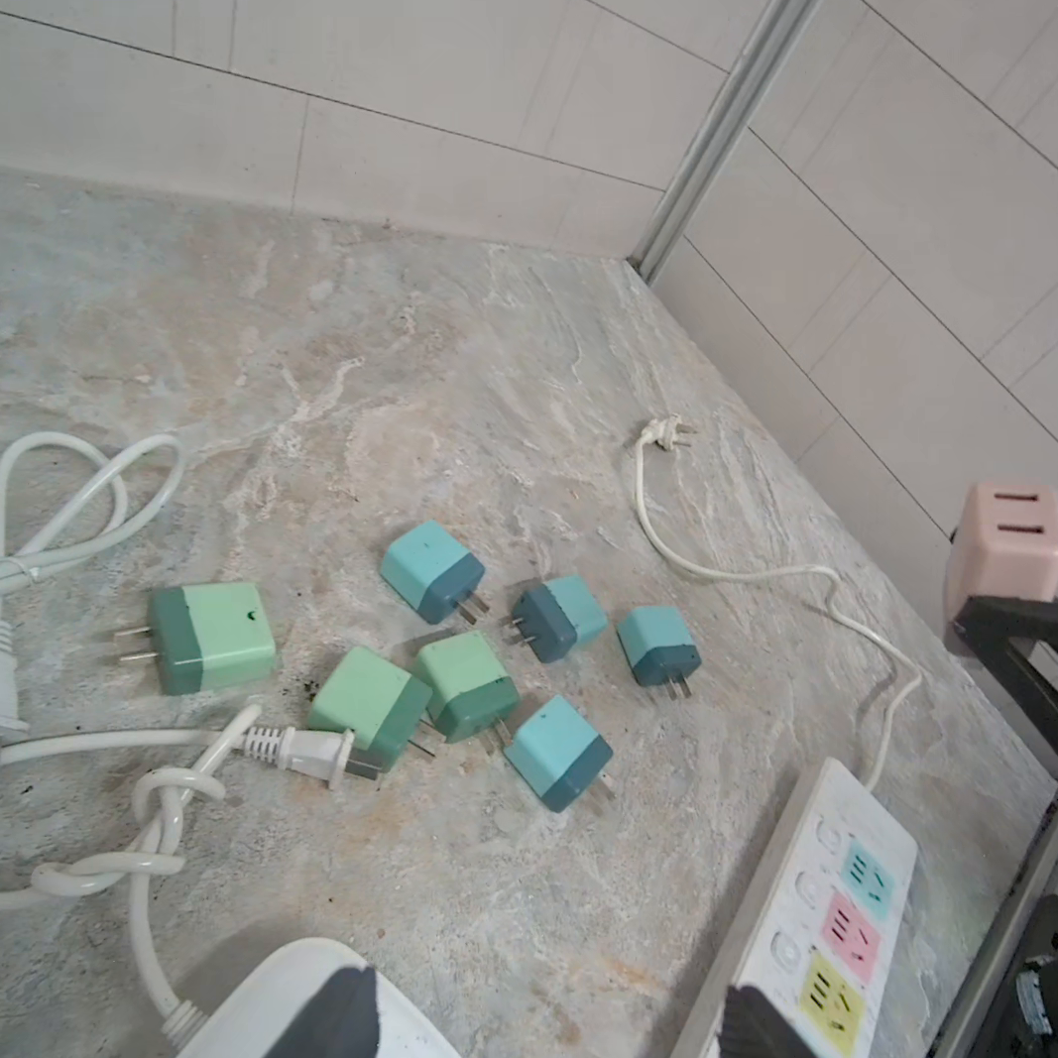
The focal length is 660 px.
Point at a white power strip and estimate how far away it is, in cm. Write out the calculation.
Location: (815, 924)
Opposite edges: (715, 961), (873, 1034)
Span in pixels = sqrt((873 - 715)^2 + (1034 - 961)^2) = 174 px
Physical span: about 8.9 cm
Depth = focal length * physical span / span in pixels = 660 * 8.9 / 174 = 33.8 cm
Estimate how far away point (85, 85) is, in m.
0.438
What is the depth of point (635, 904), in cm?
35.0
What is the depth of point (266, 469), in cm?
39.1
